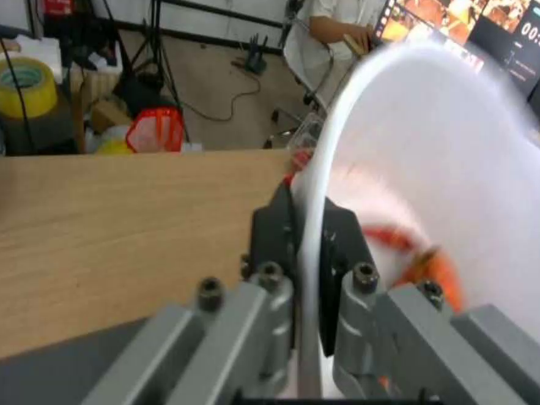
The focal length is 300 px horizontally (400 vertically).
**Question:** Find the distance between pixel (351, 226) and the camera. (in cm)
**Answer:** 12

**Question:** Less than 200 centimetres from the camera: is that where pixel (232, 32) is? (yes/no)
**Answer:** no

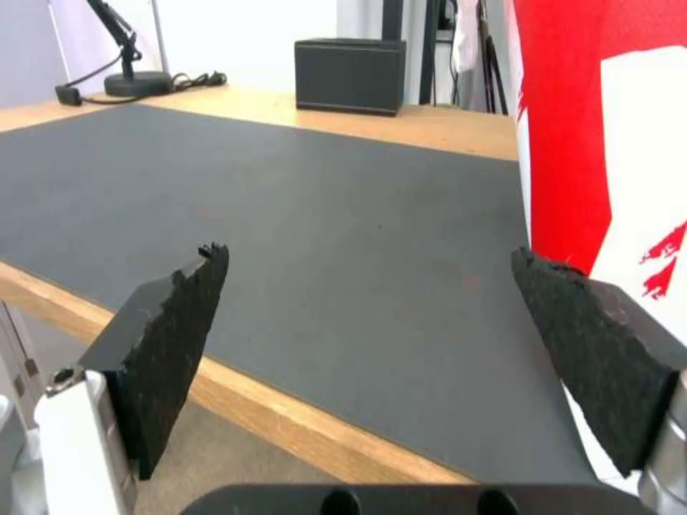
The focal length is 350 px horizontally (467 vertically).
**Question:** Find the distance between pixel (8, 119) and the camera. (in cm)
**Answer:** 61

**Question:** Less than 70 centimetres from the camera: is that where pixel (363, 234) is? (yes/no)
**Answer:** yes

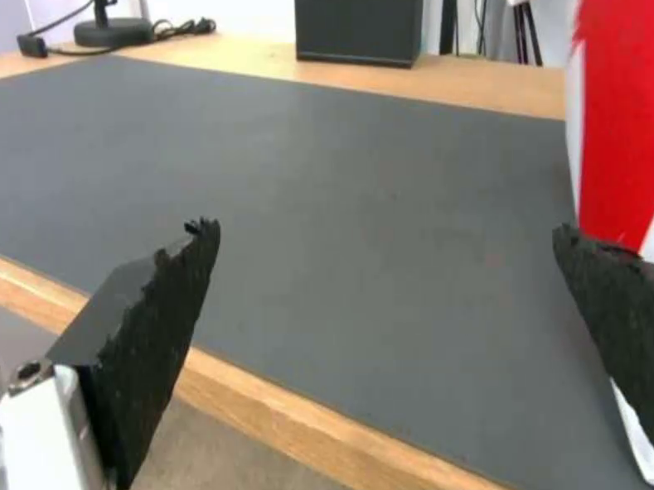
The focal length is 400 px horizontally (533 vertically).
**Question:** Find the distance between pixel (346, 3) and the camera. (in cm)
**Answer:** 65

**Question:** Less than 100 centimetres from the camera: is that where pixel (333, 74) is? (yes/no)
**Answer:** yes

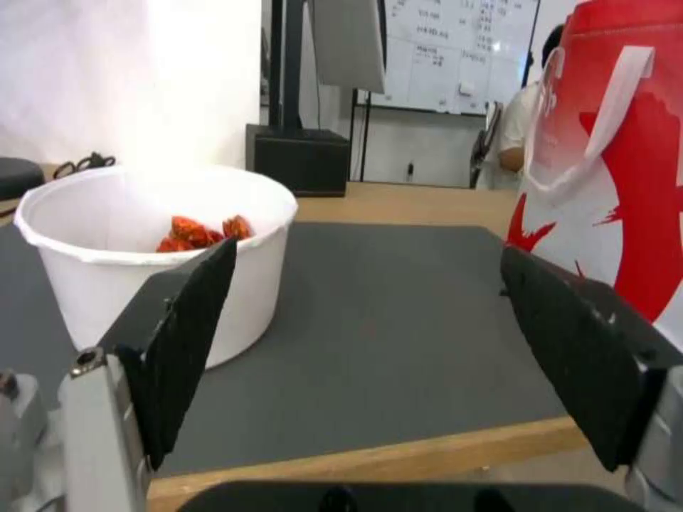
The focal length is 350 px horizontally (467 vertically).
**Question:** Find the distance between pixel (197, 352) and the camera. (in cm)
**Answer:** 10

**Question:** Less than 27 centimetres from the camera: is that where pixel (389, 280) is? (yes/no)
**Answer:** no

